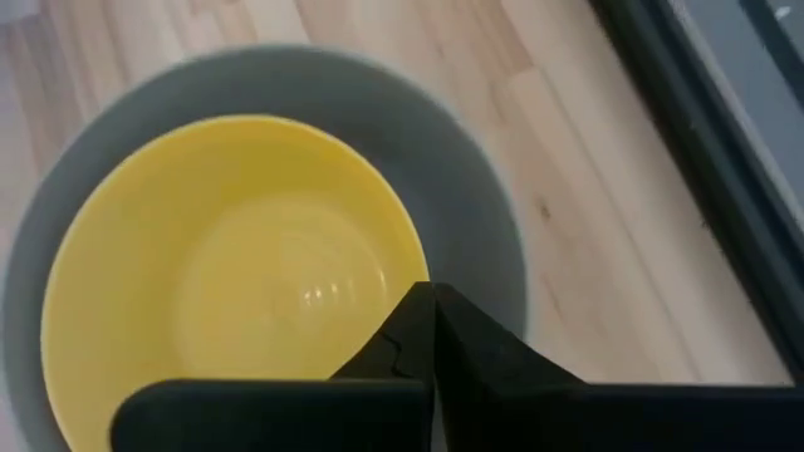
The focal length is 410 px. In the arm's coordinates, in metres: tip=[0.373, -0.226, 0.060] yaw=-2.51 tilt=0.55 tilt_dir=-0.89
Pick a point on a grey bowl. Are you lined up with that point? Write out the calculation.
Grey bowl: pixel (489, 215)
Where the gripper would land: (427, 301)
Offset right in the picture ≈ 0.020 m
Offset up in the picture ≈ 0.030 m
Picture right, in the arm's axes = (cos(yaw), sin(yaw)) = (cos(-2.51), sin(-2.51)) = (-0.807, -0.590)
Picture up, in the arm's axes = (-sin(yaw), cos(yaw)) = (0.590, -0.807)
Move = offset right * picture right + offset up * picture up = 0.020 * (-0.807, -0.590) + 0.030 * (0.590, -0.807) = (0.002, -0.036) m
Target = tip + move = (0.373, -0.226) + (0.002, -0.036) = (0.375, -0.262) m
Distance to move = sqrt(0.002^2 + (-0.036)^2) = 0.036 m
Lined up (within 0.02 m)? 0.036 >= 0.02, so no
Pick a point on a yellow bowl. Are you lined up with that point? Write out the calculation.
Yellow bowl: pixel (239, 276)
Where the gripper would land: (427, 301)
Offset right in the picture ≈ -0.068 m
Offset up in the picture ≈ 0.007 m
Picture right, in the arm's axes = (cos(yaw), sin(yaw)) = (cos(-2.51), sin(-2.51)) = (-0.807, -0.590)
Picture up, in the arm's axes = (-sin(yaw), cos(yaw)) = (0.590, -0.807)
Move = offset right * picture right + offset up * picture up = -0.068 * (-0.807, -0.590) + 0.007 * (0.590, -0.807) = (0.059, 0.034) m
Target = tip + move = (0.373, -0.226) + (0.059, 0.034) = (0.432, -0.192) m
Distance to move = sqrt(0.059^2 + 0.034^2) = 0.068 m
Lined up (within 0.02 m)? 0.068 >= 0.02, so no
